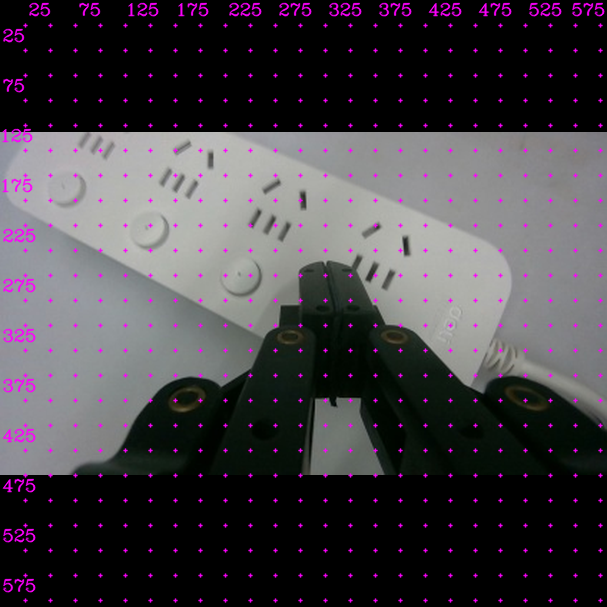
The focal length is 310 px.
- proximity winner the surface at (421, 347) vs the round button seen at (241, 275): surface at (421, 347)
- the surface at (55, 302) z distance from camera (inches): 6.0
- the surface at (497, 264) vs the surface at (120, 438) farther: surface at (120, 438)
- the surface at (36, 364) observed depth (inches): 5.8
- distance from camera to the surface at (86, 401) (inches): 5.6
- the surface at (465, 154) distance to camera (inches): 5.8
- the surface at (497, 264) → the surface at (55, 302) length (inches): 7.7
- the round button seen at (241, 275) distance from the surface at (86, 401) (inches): 3.9
